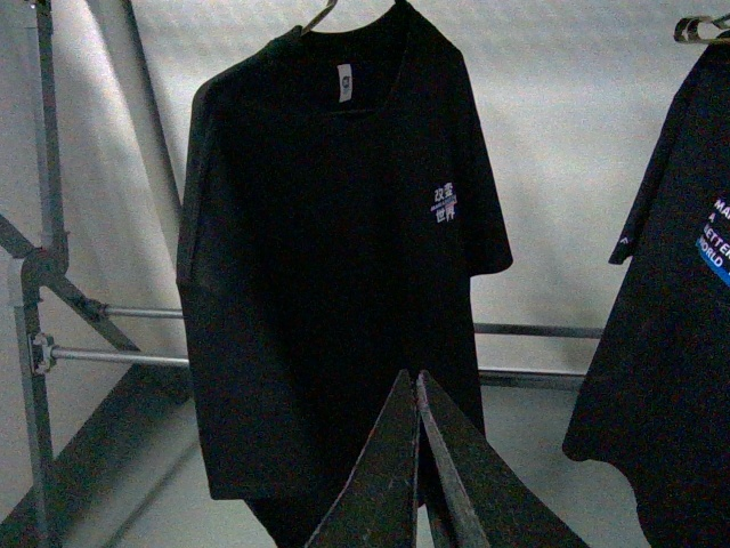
<question>Find the distance between the point at (225, 220) and the camera. Use cm. No need to be exact.</question>
<answer>approx. 31 centimetres</answer>
<question>How far does the point at (207, 231) lie from the point of view of this shot (cm)? No need to be exact.</question>
<answer>approx. 31 centimetres</answer>
<question>Could you estimate how far the point at (147, 80) is from the camera (cm)? No need to be exact.</question>
<answer>approx. 124 centimetres</answer>
<question>What's the straight distance from the point at (225, 220) over to the point at (147, 80) (cm)? No need to be exact.</question>
<answer>approx. 117 centimetres</answer>
<question>what depth is the point at (130, 32) at
Use cm. No need to be exact.</question>
<answer>approx. 117 centimetres</answer>
